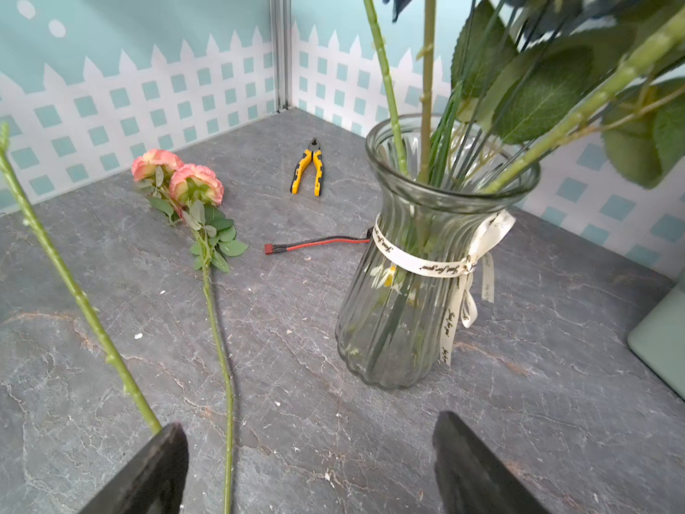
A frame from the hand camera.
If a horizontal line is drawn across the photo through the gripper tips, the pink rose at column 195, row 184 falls above it.
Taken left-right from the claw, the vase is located 7.0 centimeters to the right.
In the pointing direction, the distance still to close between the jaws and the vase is 14.6 centimeters.
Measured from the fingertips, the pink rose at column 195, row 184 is 44.9 centimeters away.
